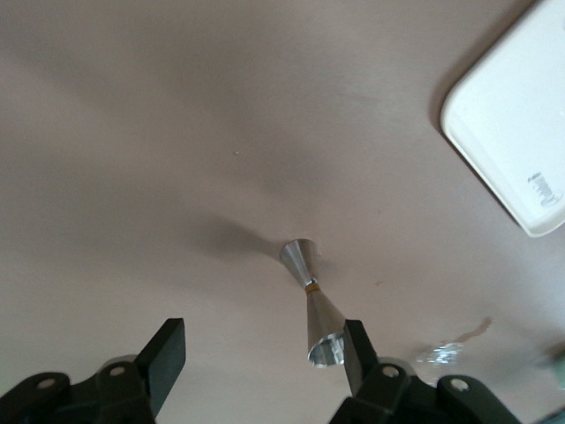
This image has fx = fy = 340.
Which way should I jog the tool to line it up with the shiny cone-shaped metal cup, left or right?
right

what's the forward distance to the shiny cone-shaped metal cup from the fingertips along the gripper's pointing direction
approximately 11.5 centimetres

